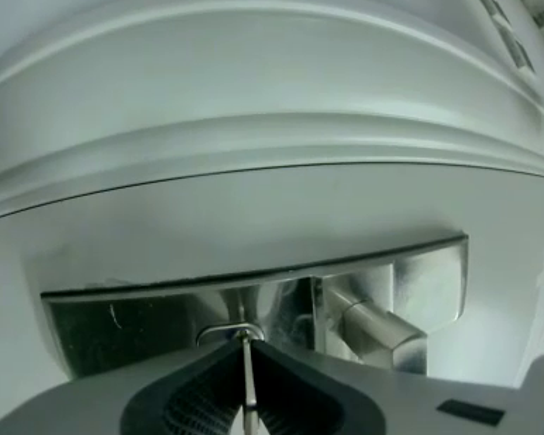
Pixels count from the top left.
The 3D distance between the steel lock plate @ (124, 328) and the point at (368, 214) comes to 16.3 centimeters.
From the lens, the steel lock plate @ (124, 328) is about 9.2 centimeters away.
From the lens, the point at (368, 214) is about 13.3 centimeters away.
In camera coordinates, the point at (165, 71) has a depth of 9.6 centimeters.
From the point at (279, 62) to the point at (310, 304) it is 13.7 centimeters.
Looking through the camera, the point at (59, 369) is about 8.2 centimeters away.
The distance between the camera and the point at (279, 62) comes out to 10.8 centimeters.
